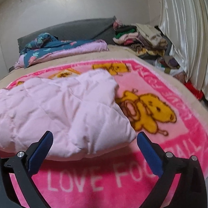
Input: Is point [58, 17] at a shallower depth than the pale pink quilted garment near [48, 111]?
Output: no
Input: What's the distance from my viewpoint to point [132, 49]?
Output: Depth: 143.0 centimeters.
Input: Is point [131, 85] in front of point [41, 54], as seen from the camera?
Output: yes
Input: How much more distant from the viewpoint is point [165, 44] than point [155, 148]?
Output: I'd say 124.0 centimeters.
